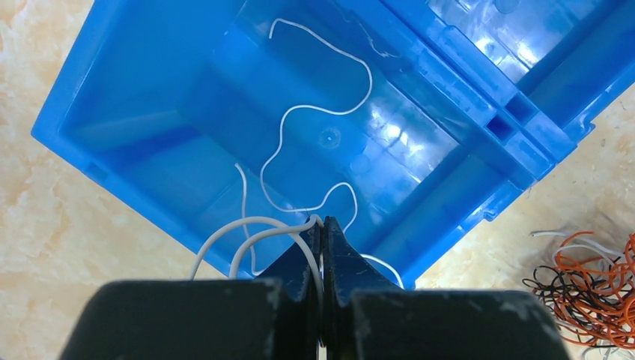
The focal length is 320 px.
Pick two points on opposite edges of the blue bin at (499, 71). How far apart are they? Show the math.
Physical span ≈ 25.2 cm
Edges: (43, 143), (576, 143)
Span in the image = 576 - 43 = 533 px
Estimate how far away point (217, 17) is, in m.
0.213
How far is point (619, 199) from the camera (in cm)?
25.7
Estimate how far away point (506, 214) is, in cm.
26.9
